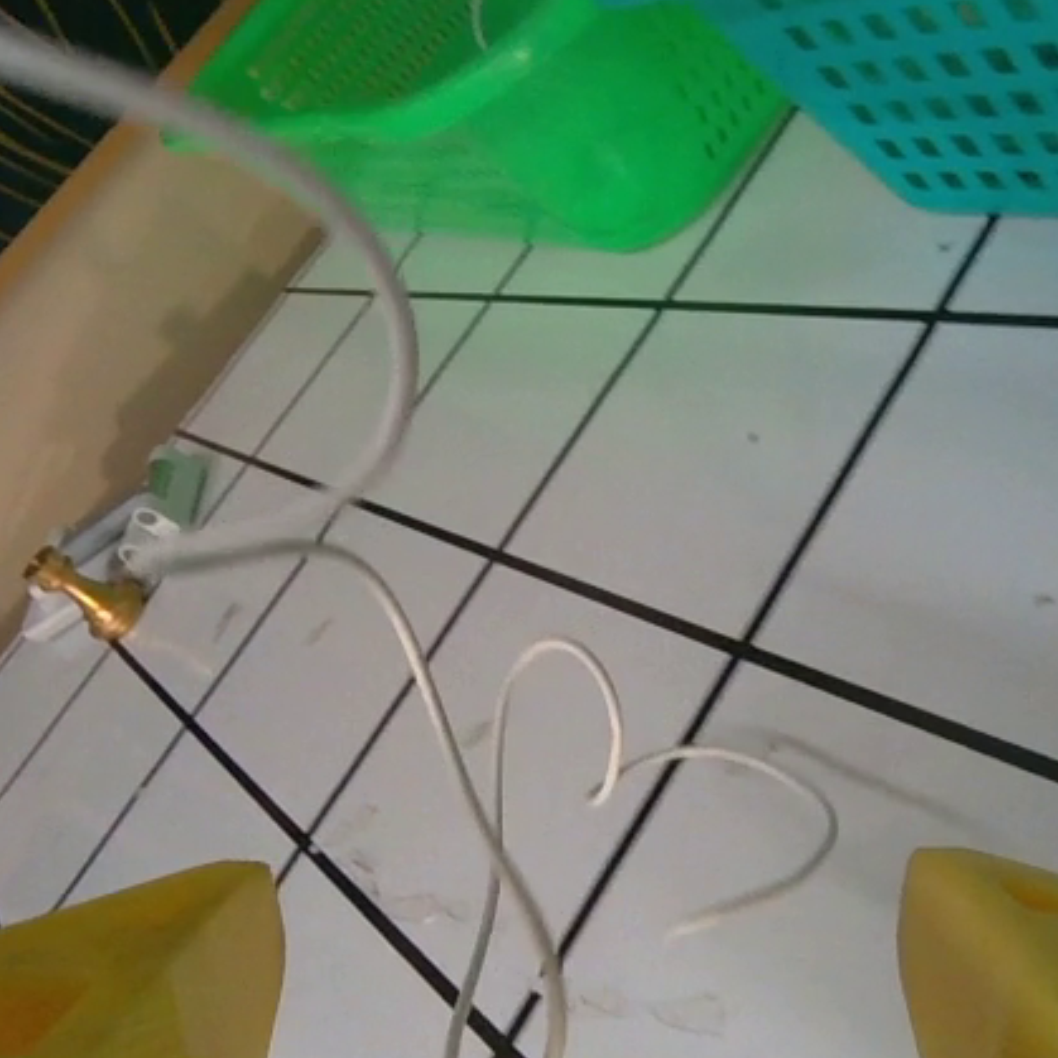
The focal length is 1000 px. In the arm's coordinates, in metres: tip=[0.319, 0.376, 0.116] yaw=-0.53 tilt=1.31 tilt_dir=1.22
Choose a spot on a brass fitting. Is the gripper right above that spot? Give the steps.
Brass fitting: at (92, 597)
Where the gripper would land: below the picture
Gap right in the picture ≈ -0.298 m
Gap up in the picture ≈ 0.247 m
Picture right, in the arm's axes = (cos(yaw), sin(yaw)) = (cos(-0.53), sin(-0.53)) = (0.863, -0.506)
Picture up, in the arm's axes = (-sin(yaw), cos(yaw)) = (0.506, 0.863)
Move = gap right × picture right + gap up × picture up = -0.298 × (0.863, -0.506) + 0.247 × (0.506, 0.863) = (-0.132, 0.364) m
Goal = tip + move = (0.319, 0.376) + (-0.132, 0.364) = (0.187, 0.740) m
Distance to move = √((-0.132)² + 0.364²) = 0.387 m
Lined up (within 0.02 m)? 0.387 ≥ 0.02, so no
